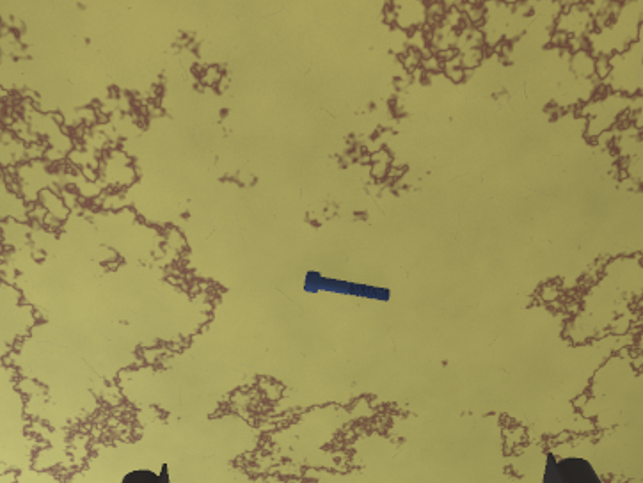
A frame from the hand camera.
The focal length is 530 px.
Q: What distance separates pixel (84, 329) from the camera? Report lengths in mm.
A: 247 mm.
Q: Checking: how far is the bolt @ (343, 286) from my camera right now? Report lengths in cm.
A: 23.4 cm.
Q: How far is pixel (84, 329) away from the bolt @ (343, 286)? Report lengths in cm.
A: 12.0 cm.
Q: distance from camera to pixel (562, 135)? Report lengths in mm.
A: 215 mm.
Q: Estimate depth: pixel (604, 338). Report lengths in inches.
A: 10.2 in.
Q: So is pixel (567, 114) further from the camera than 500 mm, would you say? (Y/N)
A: N.
